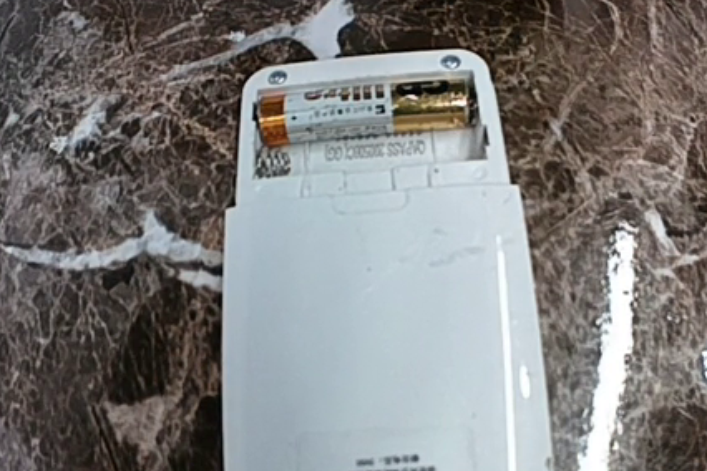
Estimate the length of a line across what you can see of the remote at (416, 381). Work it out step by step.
Physical size ≈ 5.3 cm
Opposite edges: (223, 394), (543, 374)
Size in pixels = √((543 - 223)² + (394 - 374)²) = 321 px
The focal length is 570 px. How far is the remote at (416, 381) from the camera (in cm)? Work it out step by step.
Distance = focal length × physical size / size in pixels = 570 × 5.3 / 321 = 9.4 cm
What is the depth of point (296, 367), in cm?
9.3
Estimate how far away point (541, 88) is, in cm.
12.4
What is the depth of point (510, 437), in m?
0.087
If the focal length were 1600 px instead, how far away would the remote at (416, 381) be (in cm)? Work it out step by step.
Distance = focal length × physical size / size in pixels = 1600 × 5.3 / 321 = 26.4 cm
